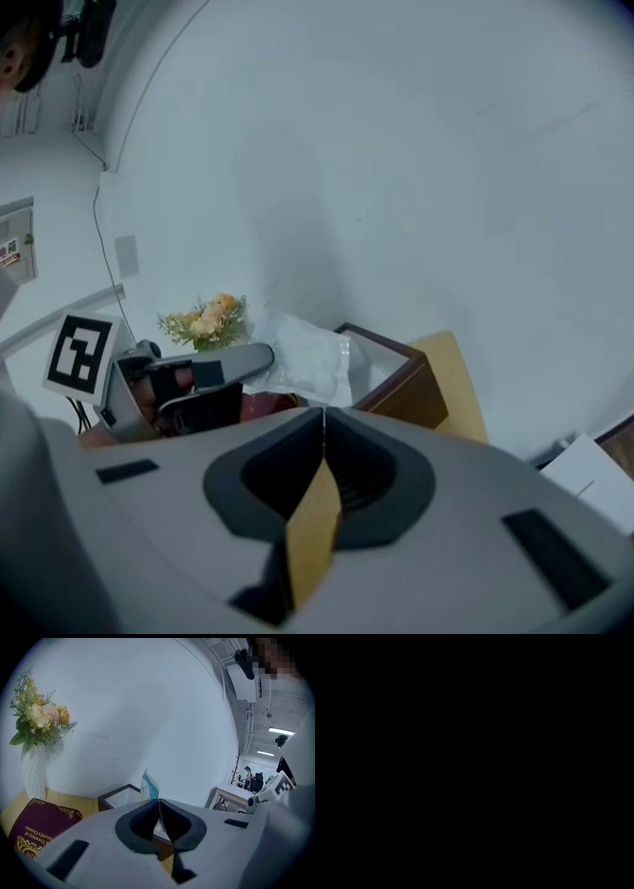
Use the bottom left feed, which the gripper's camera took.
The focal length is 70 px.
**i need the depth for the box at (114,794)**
17.5 cm

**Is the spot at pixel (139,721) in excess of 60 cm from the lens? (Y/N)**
N

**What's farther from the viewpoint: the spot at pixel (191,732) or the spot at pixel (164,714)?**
the spot at pixel (191,732)

